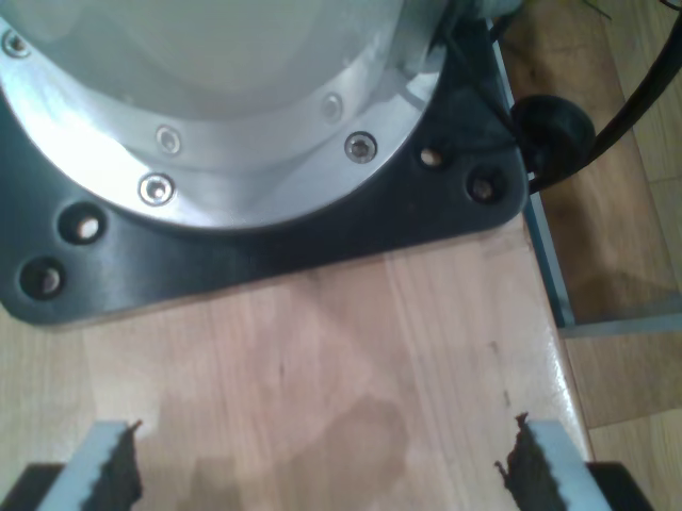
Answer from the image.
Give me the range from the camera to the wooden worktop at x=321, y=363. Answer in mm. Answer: about 181 millimetres
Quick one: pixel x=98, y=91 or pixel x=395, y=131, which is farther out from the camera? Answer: pixel x=395, y=131
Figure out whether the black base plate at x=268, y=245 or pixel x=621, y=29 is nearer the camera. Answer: the black base plate at x=268, y=245
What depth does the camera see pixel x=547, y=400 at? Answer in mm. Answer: about 183 millimetres
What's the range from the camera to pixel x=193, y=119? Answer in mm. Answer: about 105 millimetres
